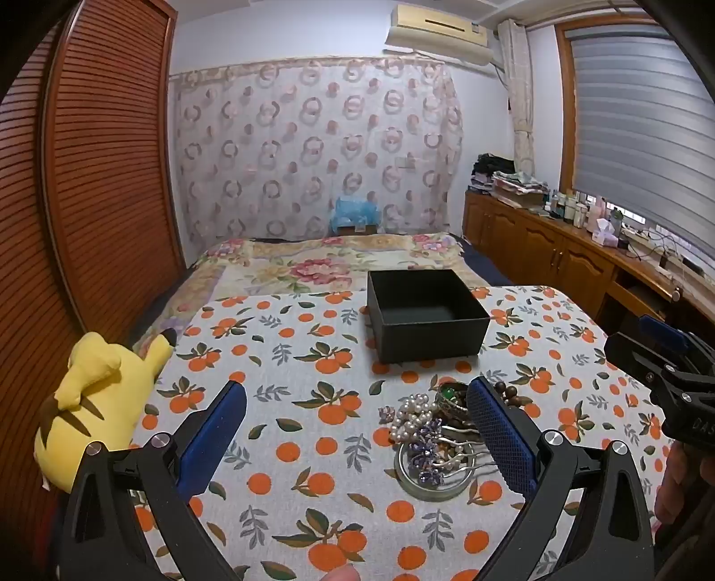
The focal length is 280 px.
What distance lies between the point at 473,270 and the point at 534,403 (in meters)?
1.088

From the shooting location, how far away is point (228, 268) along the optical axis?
3.776 ft

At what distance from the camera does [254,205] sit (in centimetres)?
196.1

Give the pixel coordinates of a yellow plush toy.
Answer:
(96, 398)

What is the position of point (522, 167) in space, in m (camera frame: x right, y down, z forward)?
(1.314, -1.083, 1.698)

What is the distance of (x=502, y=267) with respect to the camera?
181.0 centimetres

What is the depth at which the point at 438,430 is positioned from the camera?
0.210 metres

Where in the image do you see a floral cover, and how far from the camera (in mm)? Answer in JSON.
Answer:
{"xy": [321, 258], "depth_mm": 1318}

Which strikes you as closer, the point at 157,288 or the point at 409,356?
the point at 409,356

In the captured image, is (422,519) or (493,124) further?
(493,124)

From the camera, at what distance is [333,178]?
1.978 meters

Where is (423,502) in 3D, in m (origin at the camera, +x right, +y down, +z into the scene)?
(0.053, 0.156, 0.171)

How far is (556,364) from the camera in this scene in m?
0.293

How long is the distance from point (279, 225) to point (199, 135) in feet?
3.388

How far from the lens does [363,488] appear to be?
0.185 m

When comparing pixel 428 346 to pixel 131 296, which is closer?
pixel 428 346

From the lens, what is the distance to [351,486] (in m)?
0.187

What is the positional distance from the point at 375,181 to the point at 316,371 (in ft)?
6.688

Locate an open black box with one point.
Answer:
[424,314]

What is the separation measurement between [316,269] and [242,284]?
0.338 m
